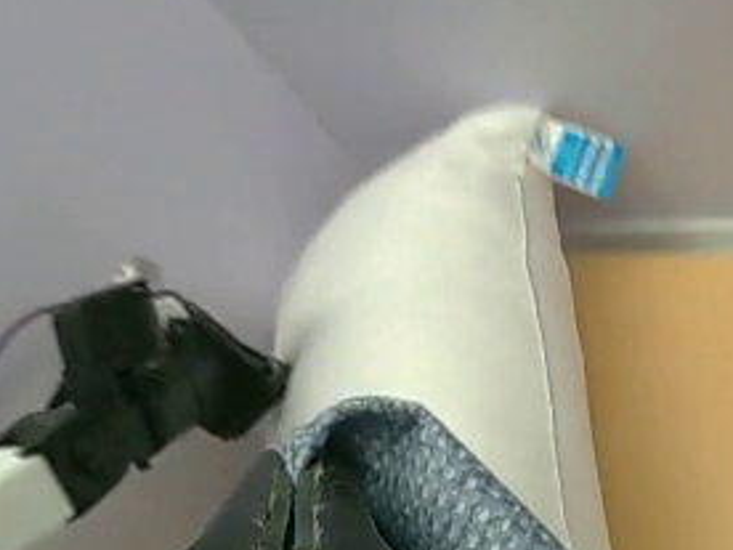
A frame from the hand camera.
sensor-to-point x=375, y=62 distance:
99.6 centimeters
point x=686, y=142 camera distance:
87.1 centimeters
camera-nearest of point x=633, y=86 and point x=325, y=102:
Point x=633, y=86
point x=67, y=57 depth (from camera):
88.7 centimeters
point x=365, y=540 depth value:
10.4 centimeters
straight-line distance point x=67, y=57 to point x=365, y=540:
84.8 centimeters
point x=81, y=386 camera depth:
67.2 centimeters
